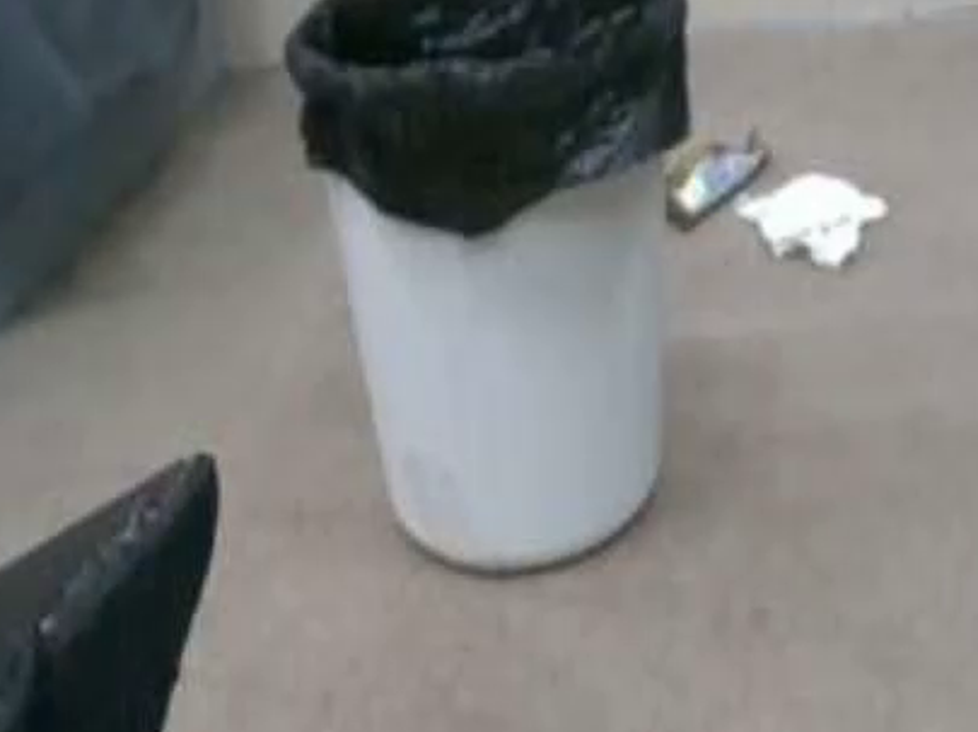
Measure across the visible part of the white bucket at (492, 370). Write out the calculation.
Physical size ≈ 19.3 cm
Edges: (364, 376), (661, 363)
Apparent size = √((661 - 364)² + (376 - 363)²) = 297 px
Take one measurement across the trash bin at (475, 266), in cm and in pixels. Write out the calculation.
Physical size ≈ 20.0 cm
Edges: (349, 297), (661, 222)
Apparent size = √((661 - 349)² + (297 - 222)²) = 321 px
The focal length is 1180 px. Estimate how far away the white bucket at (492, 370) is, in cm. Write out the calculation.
Distance from the camera = focal length · physical size / apparent size = 1180 · 19.3 / 297 = 76.7 cm
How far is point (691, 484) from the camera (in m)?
0.835
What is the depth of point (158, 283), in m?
1.212
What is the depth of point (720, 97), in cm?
146.6
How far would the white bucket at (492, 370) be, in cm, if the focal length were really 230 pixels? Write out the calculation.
Distance from the camera = focal length · physical size / apparent size = 230 · 19.3 / 297 = 14.9 cm
